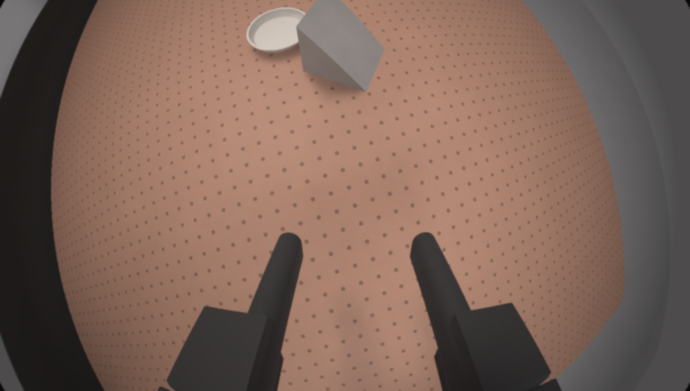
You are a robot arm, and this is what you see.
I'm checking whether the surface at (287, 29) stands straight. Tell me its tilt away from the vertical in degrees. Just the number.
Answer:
90
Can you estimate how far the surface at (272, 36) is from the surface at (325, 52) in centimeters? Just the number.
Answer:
9.1
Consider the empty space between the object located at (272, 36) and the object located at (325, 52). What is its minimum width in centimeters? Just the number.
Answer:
1.3
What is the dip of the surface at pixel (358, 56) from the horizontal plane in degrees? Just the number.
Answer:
44
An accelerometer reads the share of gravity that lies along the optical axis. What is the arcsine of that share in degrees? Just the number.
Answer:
82
